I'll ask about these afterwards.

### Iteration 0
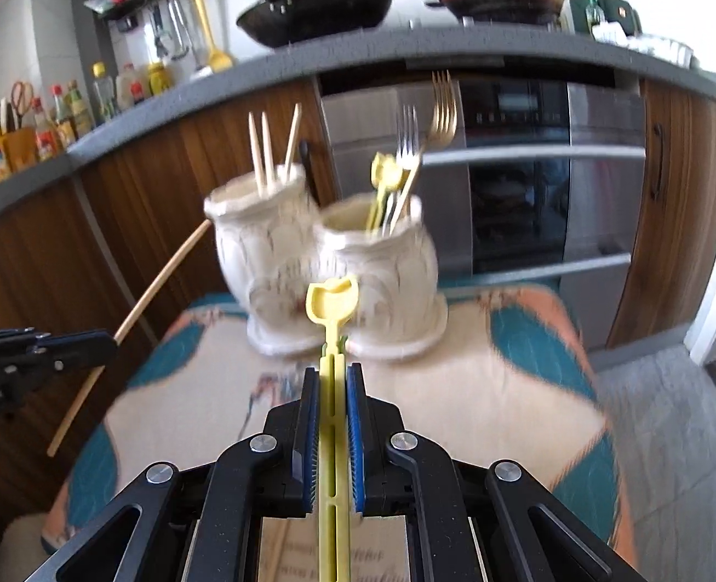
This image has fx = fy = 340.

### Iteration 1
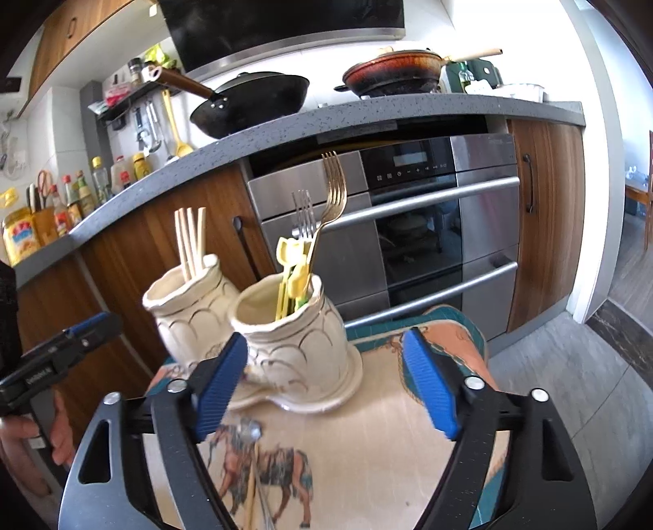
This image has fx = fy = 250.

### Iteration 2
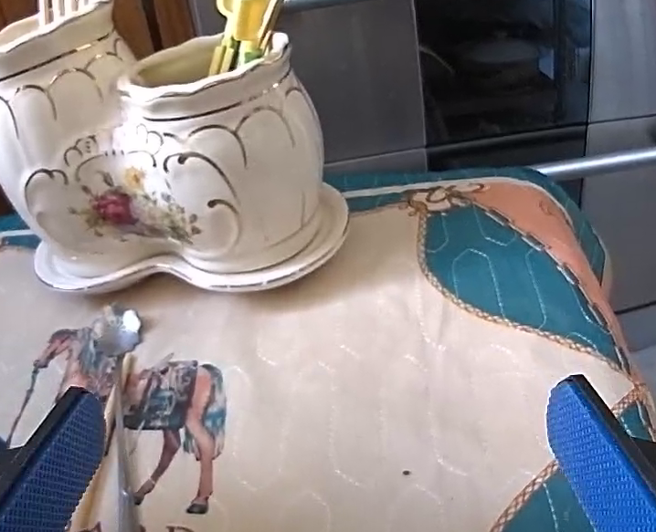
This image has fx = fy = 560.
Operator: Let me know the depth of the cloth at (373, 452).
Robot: ~7.9 inches
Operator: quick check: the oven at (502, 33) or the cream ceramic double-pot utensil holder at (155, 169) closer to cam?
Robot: the cream ceramic double-pot utensil holder
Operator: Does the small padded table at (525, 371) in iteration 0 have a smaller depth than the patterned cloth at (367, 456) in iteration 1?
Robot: no
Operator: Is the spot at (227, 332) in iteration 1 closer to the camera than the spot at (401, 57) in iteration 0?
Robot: yes
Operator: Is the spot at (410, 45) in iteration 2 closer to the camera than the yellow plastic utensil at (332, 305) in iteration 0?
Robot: no
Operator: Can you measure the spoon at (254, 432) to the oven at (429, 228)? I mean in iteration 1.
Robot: ~18.0 inches
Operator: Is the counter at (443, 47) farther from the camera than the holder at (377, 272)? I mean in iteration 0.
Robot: yes
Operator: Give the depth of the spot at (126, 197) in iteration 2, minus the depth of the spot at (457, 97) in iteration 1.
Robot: -3.6 inches
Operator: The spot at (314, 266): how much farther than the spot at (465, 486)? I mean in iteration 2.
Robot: ~3.3 inches
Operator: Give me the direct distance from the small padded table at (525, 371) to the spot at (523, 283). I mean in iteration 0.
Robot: ~5.0 inches
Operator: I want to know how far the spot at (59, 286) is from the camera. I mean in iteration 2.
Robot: ~11.1 inches
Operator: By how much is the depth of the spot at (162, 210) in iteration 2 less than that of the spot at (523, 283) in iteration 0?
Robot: 3.3 inches
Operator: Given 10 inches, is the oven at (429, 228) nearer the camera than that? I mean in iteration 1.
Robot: no
